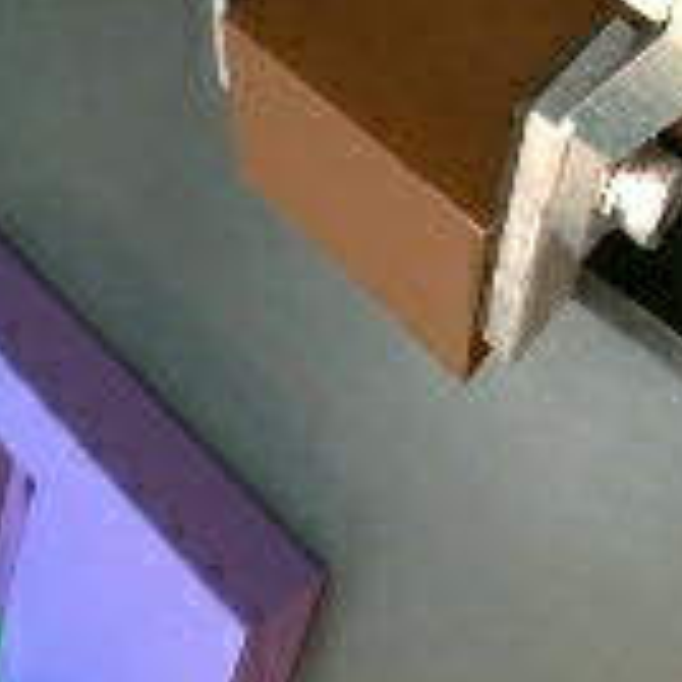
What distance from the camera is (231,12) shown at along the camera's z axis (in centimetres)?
15.7

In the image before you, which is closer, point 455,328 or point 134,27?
point 455,328

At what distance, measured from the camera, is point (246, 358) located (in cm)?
31.2

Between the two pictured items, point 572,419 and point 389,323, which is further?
point 389,323

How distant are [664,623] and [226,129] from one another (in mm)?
202

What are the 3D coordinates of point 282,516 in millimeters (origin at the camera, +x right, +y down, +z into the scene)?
(-23, 51, 309)

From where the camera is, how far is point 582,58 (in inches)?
4.55

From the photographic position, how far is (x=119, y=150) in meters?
0.339

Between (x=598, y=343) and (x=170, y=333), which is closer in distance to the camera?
(x=598, y=343)

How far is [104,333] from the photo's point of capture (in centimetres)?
35.1

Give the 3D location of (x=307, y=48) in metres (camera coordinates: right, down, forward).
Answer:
(-0.006, -0.042, 0.152)

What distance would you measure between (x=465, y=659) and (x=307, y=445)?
8.1 cm

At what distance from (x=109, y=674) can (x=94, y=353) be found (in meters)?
0.102

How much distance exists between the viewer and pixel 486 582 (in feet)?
0.884

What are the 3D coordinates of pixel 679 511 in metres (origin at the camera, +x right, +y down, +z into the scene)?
(0.100, 0.038, 0.237)

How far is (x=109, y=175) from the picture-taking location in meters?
0.343

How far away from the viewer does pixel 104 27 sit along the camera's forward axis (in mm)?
338

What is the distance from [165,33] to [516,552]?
0.669ft

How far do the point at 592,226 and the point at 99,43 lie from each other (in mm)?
276

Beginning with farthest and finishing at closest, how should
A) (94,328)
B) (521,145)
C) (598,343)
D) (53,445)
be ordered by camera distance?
(94,328) → (53,445) → (598,343) → (521,145)

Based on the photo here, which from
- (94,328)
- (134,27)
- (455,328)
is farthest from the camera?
(94,328)

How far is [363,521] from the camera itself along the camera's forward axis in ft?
0.956

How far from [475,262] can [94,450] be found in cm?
19.6
